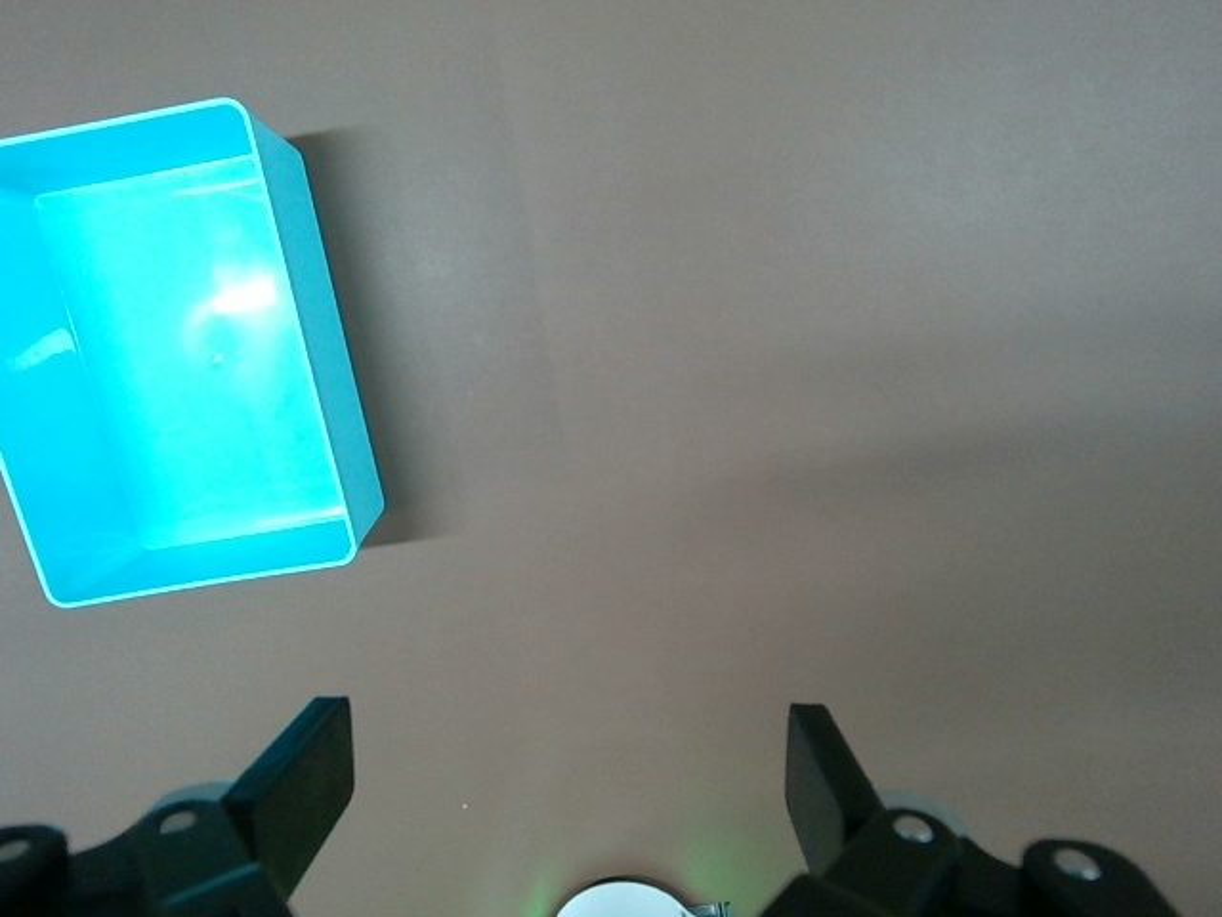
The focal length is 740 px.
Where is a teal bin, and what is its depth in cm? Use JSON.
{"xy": [340, 394], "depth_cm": 58.0}
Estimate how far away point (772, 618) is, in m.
0.653
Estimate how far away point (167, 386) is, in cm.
61.3
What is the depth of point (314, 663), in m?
0.669
